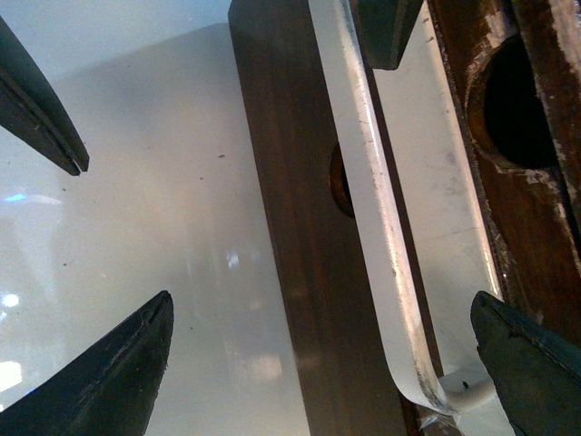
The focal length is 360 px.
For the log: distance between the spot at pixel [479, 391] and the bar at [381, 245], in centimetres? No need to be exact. 6 centimetres
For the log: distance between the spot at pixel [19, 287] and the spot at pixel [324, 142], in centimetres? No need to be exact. 19 centimetres
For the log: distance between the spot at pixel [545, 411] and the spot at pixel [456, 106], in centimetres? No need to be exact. 9 centimetres
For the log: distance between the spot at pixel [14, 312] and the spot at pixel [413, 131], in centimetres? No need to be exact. 23 centimetres
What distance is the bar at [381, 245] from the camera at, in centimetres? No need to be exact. 11 centimetres
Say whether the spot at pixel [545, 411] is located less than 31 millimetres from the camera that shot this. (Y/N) N
